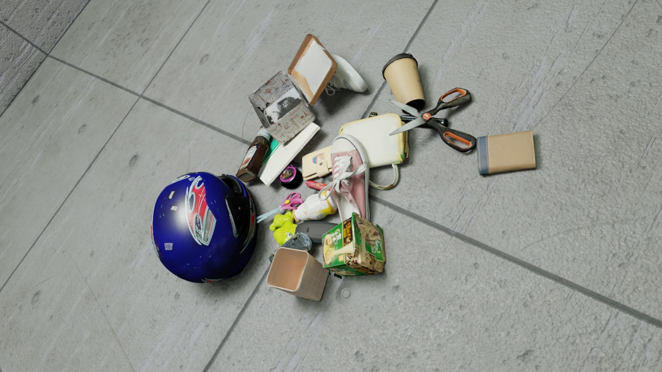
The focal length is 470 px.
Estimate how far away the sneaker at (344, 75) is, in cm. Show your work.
Edges: (326, 86), (368, 86)
Real size parallel to the image plane ≈ 11.6 cm
Apparent size = 368 - 326 = 42 px
Depth = focal length × real size / apparent size = 470 × 11.6 / 42 = 129.8 cm
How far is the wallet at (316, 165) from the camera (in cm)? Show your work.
Edges: (330, 145), (303, 179)
Real size parallel to the image plane ≈ 11.1 cm
Apparent size = √((330 - 303)² + (179 - 145)²) = 43 px
Depth = focal length × real size / apparent size = 470 × 11.1 / 43 = 121.3 cm
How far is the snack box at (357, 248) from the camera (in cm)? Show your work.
Edges: (321, 243), (384, 243)
Real size parallel to the image plane ≈ 13.7 cm
Apparent size = 384 - 321 = 63 px
Depth = focal length × real size / apparent size = 470 × 13.7 / 63 = 102.2 cm
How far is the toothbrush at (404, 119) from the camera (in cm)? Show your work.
Edges: (368, 114), (448, 122)
Real size parallel to the image plane ≈ 19.8 cm
Apparent size = √((448 - 368)² + (122 - 114)²) = 80 px
Depth = focal length × real size / apparent size = 470 × 19.8 / 80 = 116.3 cm
